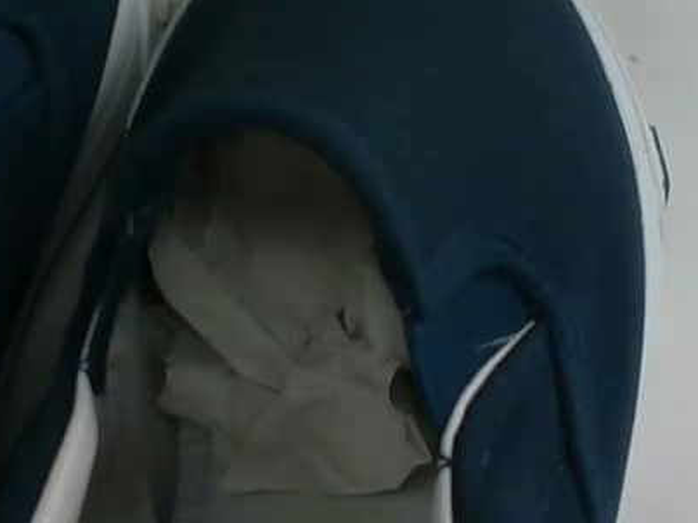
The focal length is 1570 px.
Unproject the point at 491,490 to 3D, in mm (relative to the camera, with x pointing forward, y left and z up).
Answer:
(189, -17, -27)

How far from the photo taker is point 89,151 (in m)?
0.272

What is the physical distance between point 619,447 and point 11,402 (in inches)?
3.62

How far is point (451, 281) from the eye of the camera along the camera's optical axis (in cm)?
19.6

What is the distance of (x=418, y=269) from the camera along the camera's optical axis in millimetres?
190

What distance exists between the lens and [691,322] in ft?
0.953

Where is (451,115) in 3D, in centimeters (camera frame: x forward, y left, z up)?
(21.8, -1.4, 2.0)

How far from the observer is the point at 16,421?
23.9 centimetres

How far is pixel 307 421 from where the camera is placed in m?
0.243

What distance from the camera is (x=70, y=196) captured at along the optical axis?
265mm

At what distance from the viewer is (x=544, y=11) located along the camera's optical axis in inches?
10.27

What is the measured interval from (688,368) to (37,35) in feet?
0.421

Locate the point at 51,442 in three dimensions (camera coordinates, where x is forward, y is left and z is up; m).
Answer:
(0.201, 0.038, -0.023)

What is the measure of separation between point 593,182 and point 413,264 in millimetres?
60

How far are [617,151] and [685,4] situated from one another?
0.385 feet

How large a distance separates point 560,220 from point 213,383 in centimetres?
5.9

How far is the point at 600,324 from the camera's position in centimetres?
22.7
